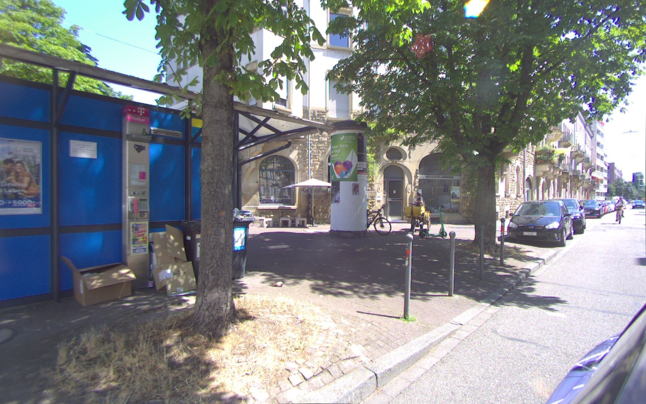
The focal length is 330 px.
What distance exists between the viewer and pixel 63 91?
3893 mm

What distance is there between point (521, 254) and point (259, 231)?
8745 millimetres

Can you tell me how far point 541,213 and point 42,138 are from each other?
1403 cm

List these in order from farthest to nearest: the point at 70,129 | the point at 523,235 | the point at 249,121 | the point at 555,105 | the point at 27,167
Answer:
the point at 523,235 > the point at 555,105 > the point at 249,121 > the point at 70,129 > the point at 27,167

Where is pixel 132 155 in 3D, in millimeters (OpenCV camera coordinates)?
(-2623, -578, 4693)

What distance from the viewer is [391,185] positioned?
18451 mm

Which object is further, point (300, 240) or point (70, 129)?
point (300, 240)

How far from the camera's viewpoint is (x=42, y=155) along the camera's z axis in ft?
13.8

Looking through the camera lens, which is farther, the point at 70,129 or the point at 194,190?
the point at 194,190

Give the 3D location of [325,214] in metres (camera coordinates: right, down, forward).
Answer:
(0.36, 0.80, 17.26)

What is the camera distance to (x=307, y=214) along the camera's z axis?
17.0 m

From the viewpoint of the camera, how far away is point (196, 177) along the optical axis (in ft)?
18.6

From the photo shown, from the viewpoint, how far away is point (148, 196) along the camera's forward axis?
5.11 metres

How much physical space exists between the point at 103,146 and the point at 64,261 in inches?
61.1

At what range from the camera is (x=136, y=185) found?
476 centimetres

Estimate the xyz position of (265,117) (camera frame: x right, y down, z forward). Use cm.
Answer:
(-87, -127, 546)

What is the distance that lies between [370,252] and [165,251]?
5.10 m

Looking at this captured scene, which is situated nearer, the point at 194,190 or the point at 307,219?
the point at 194,190

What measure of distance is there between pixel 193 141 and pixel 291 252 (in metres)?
3.67

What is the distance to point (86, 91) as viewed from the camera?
14.8 feet

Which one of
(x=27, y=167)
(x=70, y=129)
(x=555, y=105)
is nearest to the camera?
(x=27, y=167)

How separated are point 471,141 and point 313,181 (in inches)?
306

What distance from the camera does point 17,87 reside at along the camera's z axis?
13.1ft
